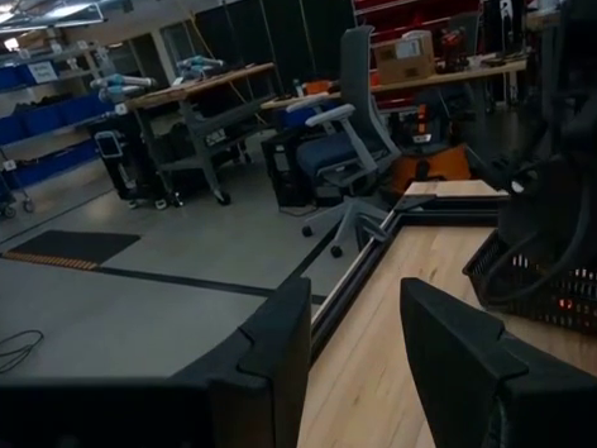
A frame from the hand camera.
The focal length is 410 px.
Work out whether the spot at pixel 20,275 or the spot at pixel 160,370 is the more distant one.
The spot at pixel 20,275.
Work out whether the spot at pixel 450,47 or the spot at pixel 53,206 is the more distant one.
The spot at pixel 53,206.
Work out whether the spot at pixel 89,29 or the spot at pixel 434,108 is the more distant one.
The spot at pixel 89,29.
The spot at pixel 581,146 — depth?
0.22 m.
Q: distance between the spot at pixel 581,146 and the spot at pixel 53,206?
5.61 m.
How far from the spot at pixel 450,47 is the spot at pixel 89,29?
4.74 m.
